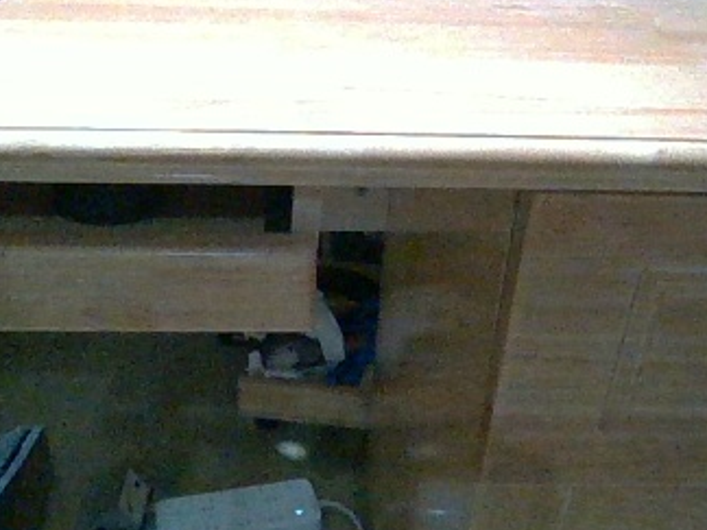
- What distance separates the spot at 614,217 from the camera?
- roughly 41.6 centimetres
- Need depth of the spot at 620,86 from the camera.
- roughly 46.7 centimetres
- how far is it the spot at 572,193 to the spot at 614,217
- roughly 2.5 centimetres
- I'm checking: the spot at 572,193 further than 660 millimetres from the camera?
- no
